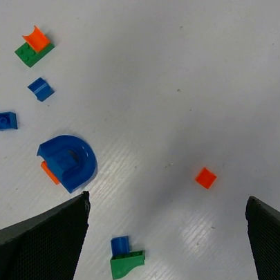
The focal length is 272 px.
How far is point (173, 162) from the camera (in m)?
0.27
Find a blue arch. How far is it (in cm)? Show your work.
Pixel: (68, 160)
Opposite edges: (53, 137), (87, 181)
Span in the image = √((87 − 53)² + (181 − 137)²) = 56 px
True span ≈ 5.0 cm
Distance = focal length × true span / span in the image = 272 × 5.0 / 56 = 24.3 cm
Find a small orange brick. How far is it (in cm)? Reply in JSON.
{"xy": [205, 178], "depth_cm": 27.1}
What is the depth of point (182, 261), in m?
0.27
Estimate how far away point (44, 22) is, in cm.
26.2
